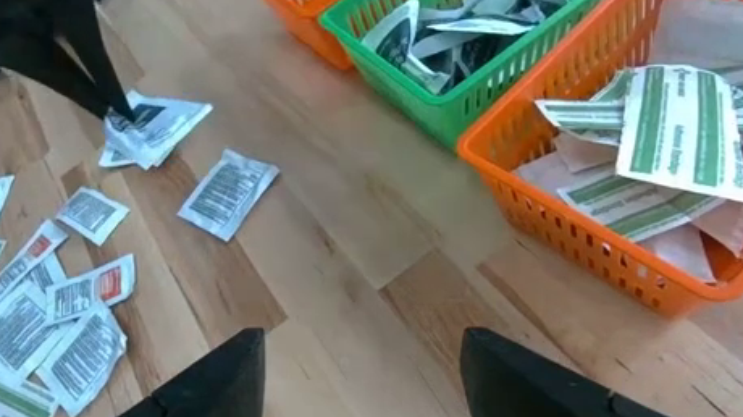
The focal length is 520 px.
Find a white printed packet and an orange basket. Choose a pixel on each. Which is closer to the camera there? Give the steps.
White printed packet: at (235, 185), depth ≈ 33.1 cm
Orange basket: at (604, 46), depth ≈ 24.1 cm
Comparison: 24.1 < 33.1
Closer: orange basket
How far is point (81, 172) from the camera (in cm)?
39.7
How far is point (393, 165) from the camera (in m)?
0.299
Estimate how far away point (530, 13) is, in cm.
27.9
